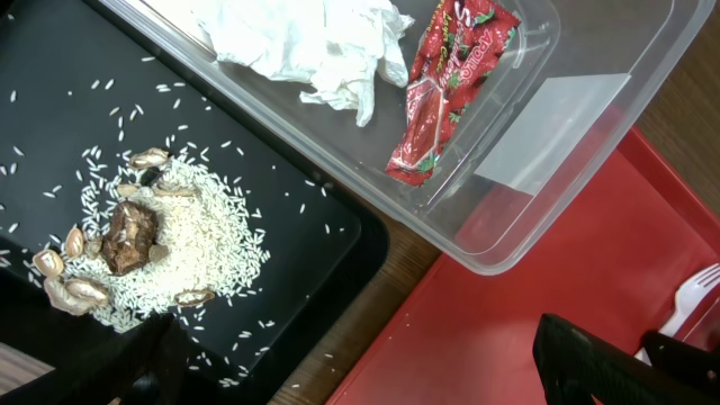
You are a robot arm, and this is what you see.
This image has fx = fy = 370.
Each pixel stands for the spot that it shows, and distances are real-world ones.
distance from point <579, 201> to point <29, 158> is roughly 399 mm
The camera is separated from point <243, 205> by 252 mm.
Point <305, 307> and point <147, 53> are 201 mm apart.
Seen from the camera, point <147, 53> lies at a depth of 225 mm.
Point <23, 141> lies at roughly 222 mm from the camera.
Along the optical axis, point <579, 201> lies beyond point <29, 158> by 81 mm.
Point <375, 330> and point <23, 141> sit about 271 mm from each other.
